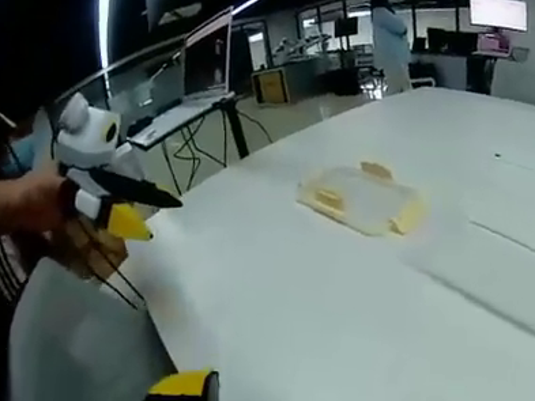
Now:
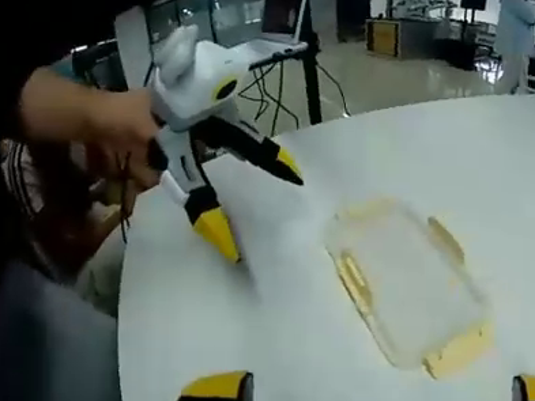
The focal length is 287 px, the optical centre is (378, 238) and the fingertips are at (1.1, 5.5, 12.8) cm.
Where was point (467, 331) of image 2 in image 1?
[410, 207]
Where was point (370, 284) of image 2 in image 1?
[340, 195]
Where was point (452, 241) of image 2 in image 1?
[381, 169]
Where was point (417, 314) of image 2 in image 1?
[373, 209]
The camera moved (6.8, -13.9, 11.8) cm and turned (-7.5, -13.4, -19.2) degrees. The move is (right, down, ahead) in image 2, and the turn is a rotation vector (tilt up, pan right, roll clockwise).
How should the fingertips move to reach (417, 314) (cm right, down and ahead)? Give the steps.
In image 1: (373, 209)
Lens distortion: small
With the camera's turn undone = (373, 209) rotated by (7.5, 13.4, 19.2) degrees = (458, 181)
Shift in y = 181 - 314 = -133 px
Pixels from centre = 181 - 238 = -57 px
Depth = (focal length × move down - pixels from centre × move ahead) / shift = (287 × (-13.9) - (-57) × 11.8) / (-133) = (-3989.3 - (-672.6)) / (-133) = -3316.7 / (-133) = 24.9 cm
Right of the camera ≈ 3.5 cm
Down from the camera ≈ 6.9 cm
From the fingertips = (right, down, depth) - fingertips = (3.5, 6.9, 24.9) - (1.1, 5.5, 12.8) = (2.4, 1.4, 12.1) cm
Between the fingers? no
